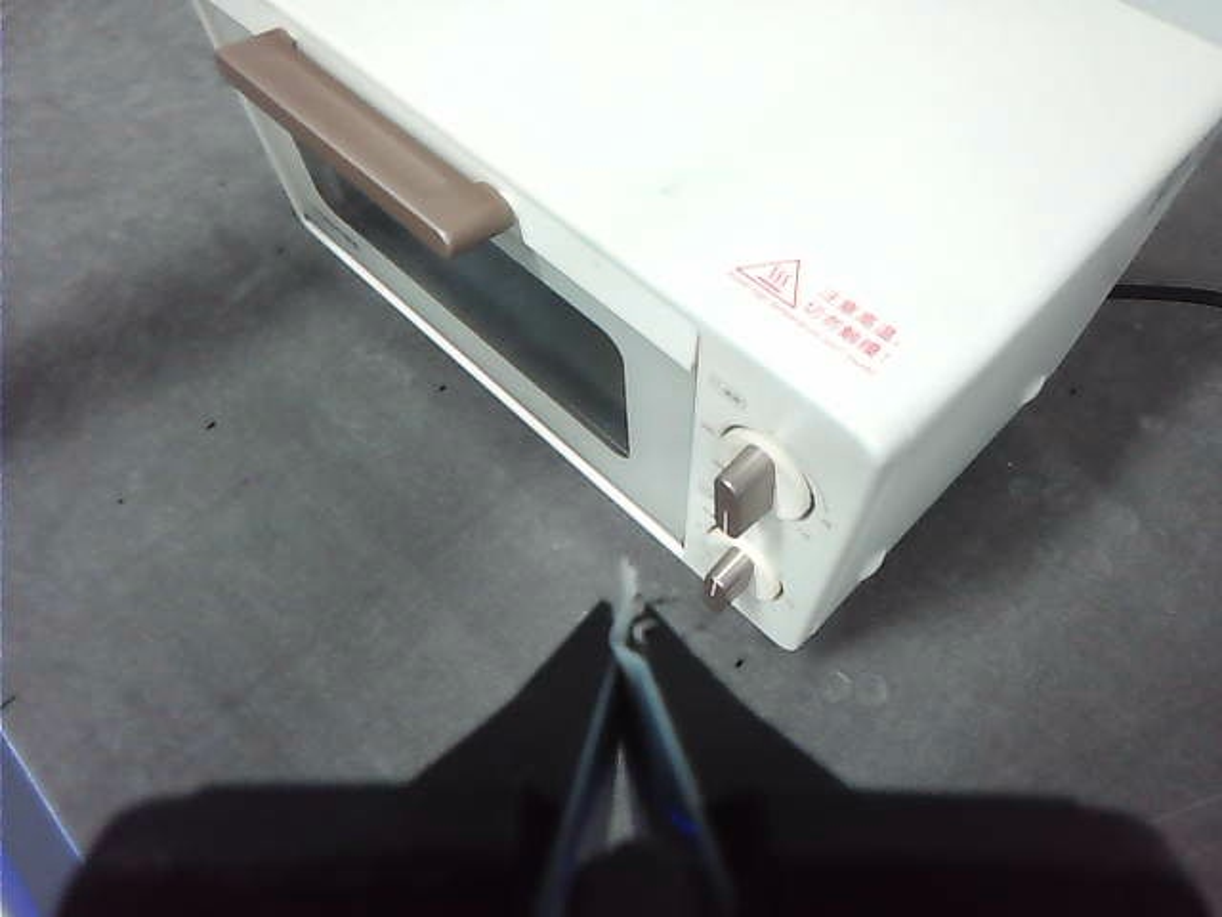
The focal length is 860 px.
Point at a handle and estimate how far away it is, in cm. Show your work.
Location: (451, 211)
Endpoints: (340, 171), (382, 114)
Size in the image = sqrt((382 - 340)^2 + (171 - 114)^2) = 71 px
Physical size: about 2.4 cm
Depth = focal length * physical size / size in the image = 860 * 2.4 / 71 = 29.1 cm
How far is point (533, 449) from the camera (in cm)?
45.3
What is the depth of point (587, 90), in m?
0.28
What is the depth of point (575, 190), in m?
0.26
